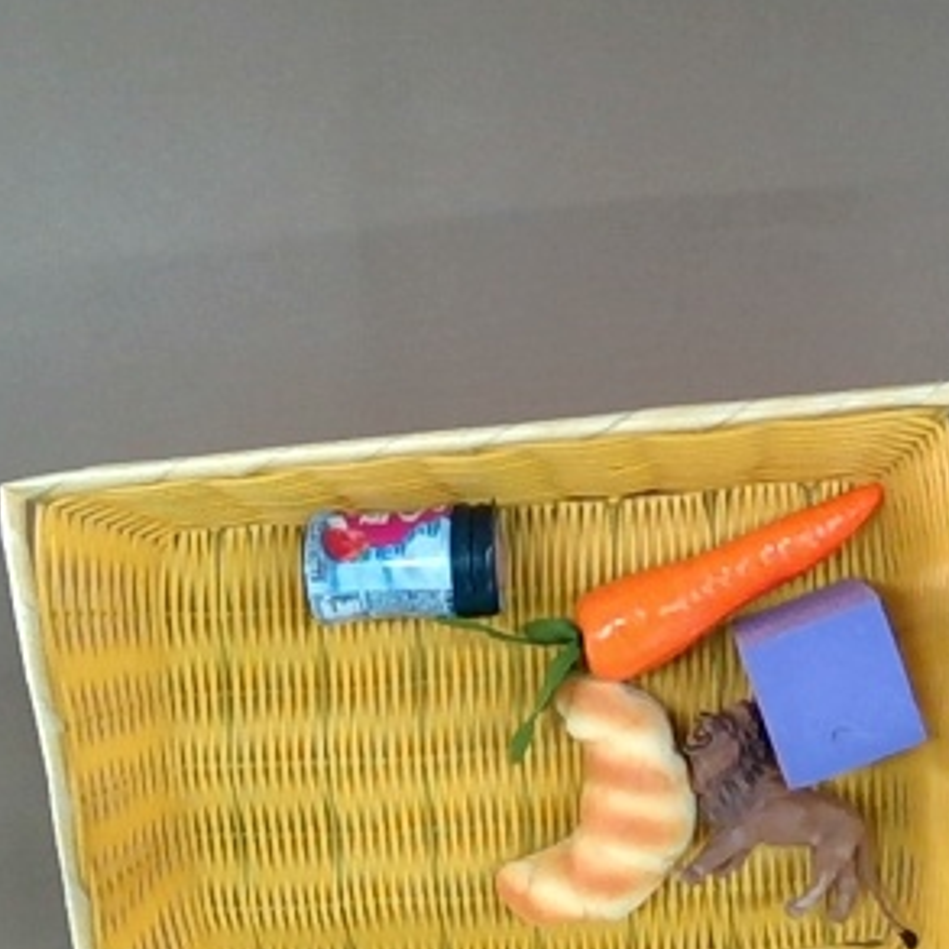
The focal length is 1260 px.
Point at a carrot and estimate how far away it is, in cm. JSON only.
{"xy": [633, 623], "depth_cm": 52.0}
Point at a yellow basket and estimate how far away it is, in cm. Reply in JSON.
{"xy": [289, 795], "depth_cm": 57.1}
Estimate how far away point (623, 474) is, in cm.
51.9
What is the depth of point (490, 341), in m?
0.541
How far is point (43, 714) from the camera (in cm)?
50.5
